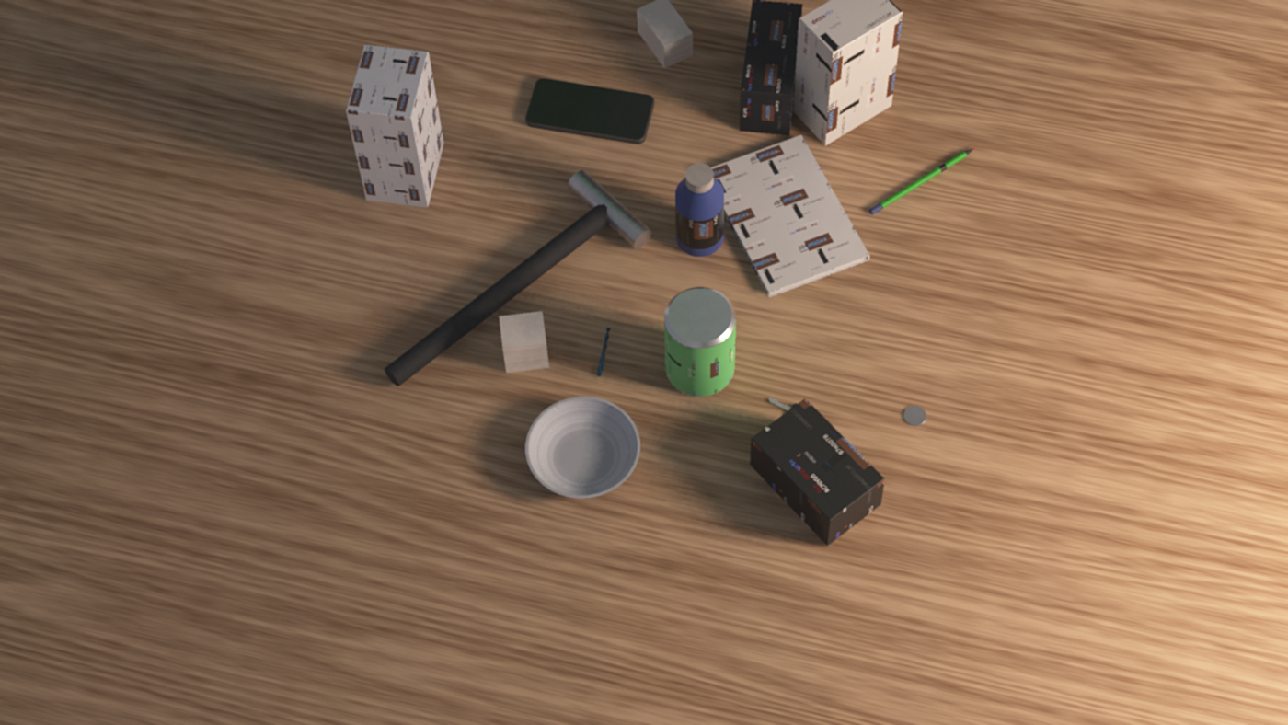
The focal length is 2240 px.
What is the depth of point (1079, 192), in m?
2.51
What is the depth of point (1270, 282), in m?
2.45
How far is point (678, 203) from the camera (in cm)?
241.4
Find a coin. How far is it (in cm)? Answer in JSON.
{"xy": [914, 416], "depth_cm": 237.1}
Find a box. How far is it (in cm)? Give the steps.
Position in the image: (770, 68)
Edges: (744, 65), (795, 69)
Span in the image = √((795 - 744)² + (69 - 65)²) = 51 px
Physical span ≈ 5.7 cm
Depth = focal length × physical span / span in the image = 2240 × 5.7 / 51 = 250.4 cm
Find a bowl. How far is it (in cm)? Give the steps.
Position in the image: (582, 447)
Edges: (525, 447), (639, 447)
Span in the image = 639 - 525 = 114 px
Physical span ≈ 11.9 cm
Depth = focal length × physical span / span in the image = 2240 × 11.9 / 114 = 233.8 cm
